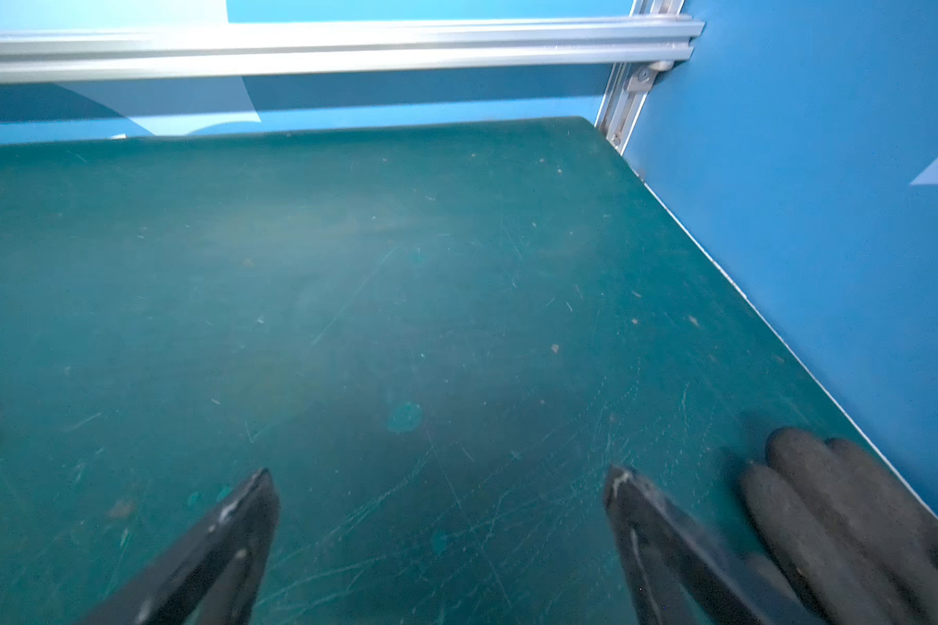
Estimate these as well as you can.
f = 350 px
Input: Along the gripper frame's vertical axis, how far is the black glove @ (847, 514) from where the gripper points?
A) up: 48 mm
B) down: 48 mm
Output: B) down: 48 mm
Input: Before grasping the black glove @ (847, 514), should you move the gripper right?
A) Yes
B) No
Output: A) Yes
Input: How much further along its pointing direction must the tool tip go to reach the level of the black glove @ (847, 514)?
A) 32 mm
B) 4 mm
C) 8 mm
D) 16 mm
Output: A) 32 mm
